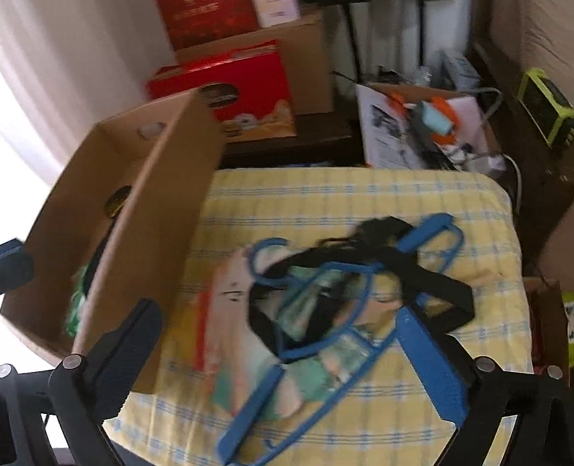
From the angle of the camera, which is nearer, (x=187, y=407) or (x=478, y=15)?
(x=187, y=407)

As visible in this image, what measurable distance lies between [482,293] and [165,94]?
717 millimetres

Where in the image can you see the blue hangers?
(333, 329)

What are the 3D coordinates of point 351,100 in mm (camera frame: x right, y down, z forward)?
(188, -378, 744)

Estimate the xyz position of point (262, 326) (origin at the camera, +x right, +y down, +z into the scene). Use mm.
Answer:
(-24, 92, 272)

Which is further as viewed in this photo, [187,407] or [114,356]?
[187,407]

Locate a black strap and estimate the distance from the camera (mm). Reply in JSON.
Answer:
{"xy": [426, 278], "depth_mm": 248}

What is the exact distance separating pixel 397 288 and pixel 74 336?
42.0 centimetres

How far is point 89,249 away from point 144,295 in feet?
0.73

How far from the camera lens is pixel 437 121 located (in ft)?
1.90

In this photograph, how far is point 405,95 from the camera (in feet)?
2.08

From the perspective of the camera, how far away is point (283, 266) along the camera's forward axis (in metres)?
0.30

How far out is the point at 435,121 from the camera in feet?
1.91

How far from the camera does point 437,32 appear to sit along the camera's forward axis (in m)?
0.73

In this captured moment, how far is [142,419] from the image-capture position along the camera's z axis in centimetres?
23.4

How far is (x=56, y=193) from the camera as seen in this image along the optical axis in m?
0.34

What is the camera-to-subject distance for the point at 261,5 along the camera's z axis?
507mm

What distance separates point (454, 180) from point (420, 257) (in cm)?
12.6
